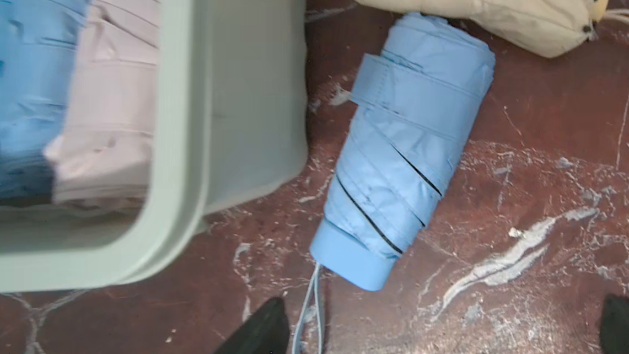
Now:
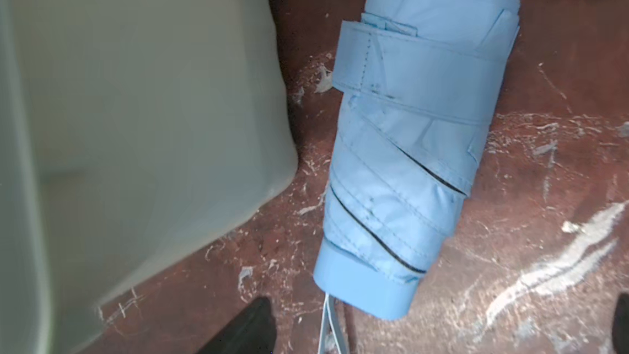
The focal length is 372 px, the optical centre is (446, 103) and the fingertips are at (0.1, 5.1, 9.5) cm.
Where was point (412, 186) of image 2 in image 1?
[403, 181]
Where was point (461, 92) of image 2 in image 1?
[449, 116]
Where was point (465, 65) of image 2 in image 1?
[454, 97]
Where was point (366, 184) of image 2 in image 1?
[368, 176]
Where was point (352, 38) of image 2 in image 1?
[372, 67]
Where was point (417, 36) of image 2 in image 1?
[422, 72]
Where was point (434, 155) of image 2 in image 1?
[423, 159]
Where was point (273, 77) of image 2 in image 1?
[299, 87]
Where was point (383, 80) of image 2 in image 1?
[393, 100]
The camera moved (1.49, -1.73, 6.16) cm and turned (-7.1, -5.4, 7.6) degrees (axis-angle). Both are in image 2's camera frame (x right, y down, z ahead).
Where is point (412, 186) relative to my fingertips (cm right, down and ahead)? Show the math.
Match in image 1: (403, 181)
Lens distortion: small
Corrected for the turn = (403, 181) rotated by (7.1, 5.4, -7.6) degrees = (446, 136)
Parallax in y = 136 - 186 = -50 px
Pixels from centre = 136 - 103 = 33 px
Depth = (focal length * move down - pixels from centre * move ahead) / parallax = (372 * (-1.73) - 33 * 6.16) / (-50) = (-643.56 - 203.28) / (-50) = -846.84 / (-50) = 16.9 cm
Right of the camera ~ -1.6 cm
Down from the camera ~ 3.5 cm
From the fingertips = (right, down, depth) - fingertips = (-1.6, 3.5, 16.9) - (0.1, 5.1, 9.5) = (-1.7, -1.6, 7.4) cm
Between the fingers? no
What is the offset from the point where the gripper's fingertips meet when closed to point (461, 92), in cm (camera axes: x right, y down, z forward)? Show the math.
Match in image 1: (449, 116)
Lens distortion: small
Corrected for the turn = (449, 116) rotated by (7.1, 5.4, -7.6) degrees = (483, 67)
Parallax in y = 67 - 92 = -25 px
Pixels from centre = 67 - 103 = -36 px
Depth = (focal length * move down - pixels from centre * move ahead) / parallax = (372 * (-1.73) - (-36) * 6.16) / (-25) = (-643.56 - (-221.76)) / (-25) = -421.8 / (-25) = 16.9 cm
Right of the camera = (x - centre x) * depth / focal length = (461 - 446) * 16.9 / 372 = 0.7 cm
Down from the camera = (y - centre y) * depth / focal length = (92 - 103) * 16.9 / 372 = -0.5 cm
From the fingertips = (right, down, depth) - fingertips = (0.7, -0.5, 16.9) - (0.1, 5.1, 9.5) = (0.6, -5.6, 7.4) cm
Between the fingers? no
